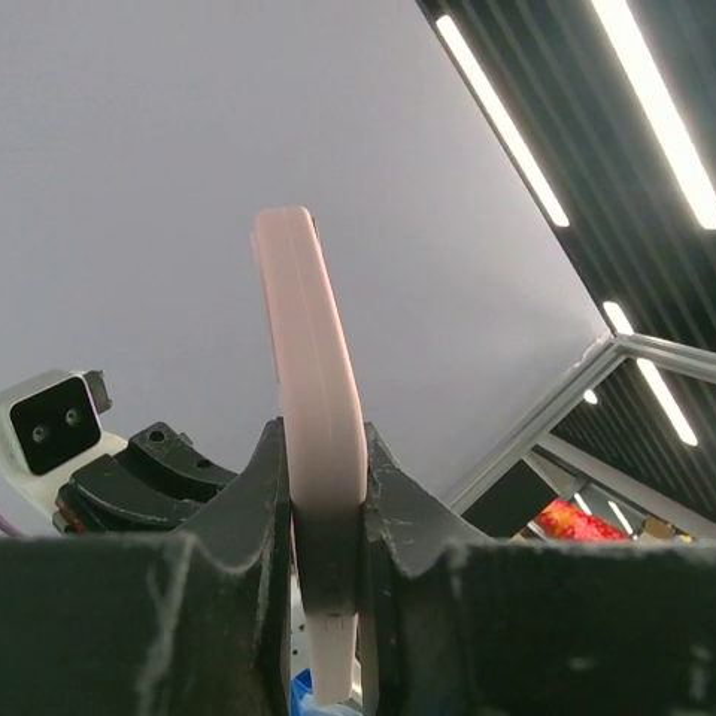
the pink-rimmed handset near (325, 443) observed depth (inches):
3.6
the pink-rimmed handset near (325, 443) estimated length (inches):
3.7
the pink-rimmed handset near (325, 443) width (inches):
0.5
